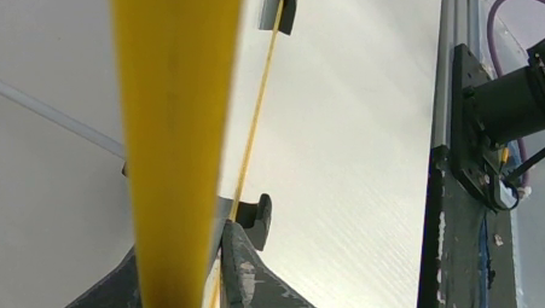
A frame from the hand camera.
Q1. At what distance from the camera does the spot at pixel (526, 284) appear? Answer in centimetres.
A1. Around 52 centimetres.

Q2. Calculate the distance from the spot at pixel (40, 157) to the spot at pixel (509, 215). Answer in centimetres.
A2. Around 46 centimetres.

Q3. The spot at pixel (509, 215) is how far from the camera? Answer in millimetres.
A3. Around 526 millimetres.

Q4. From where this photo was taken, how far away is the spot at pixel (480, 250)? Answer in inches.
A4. Around 18 inches.

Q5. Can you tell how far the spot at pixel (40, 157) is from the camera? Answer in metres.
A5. Around 0.20 metres.

